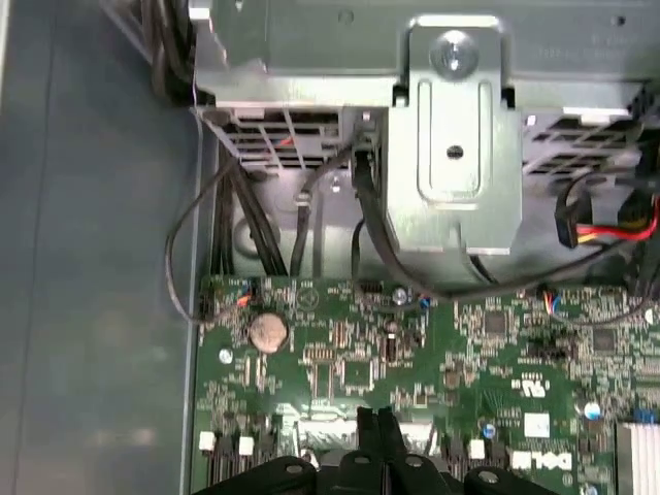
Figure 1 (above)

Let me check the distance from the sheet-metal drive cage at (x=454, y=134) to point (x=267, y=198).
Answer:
I'd say 131 mm.
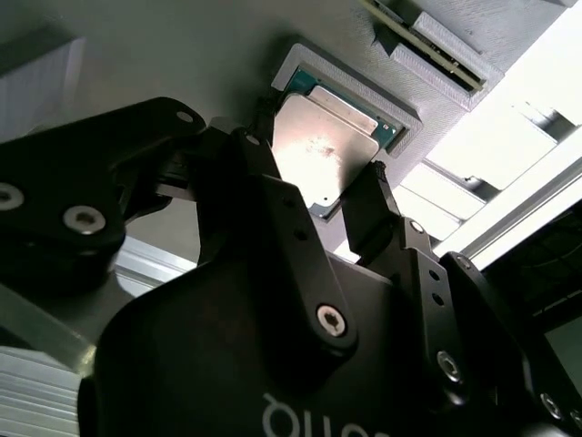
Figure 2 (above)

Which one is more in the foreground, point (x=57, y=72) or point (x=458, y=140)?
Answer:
Point (x=57, y=72), I think.
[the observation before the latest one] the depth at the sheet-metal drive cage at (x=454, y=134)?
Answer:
The depth is 143 mm.
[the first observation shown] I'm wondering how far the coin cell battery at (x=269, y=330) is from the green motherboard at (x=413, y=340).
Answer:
That's roughly 78 mm.
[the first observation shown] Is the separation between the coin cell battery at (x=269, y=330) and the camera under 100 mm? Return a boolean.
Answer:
False
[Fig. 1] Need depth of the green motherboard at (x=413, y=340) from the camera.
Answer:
Approximately 223 mm.
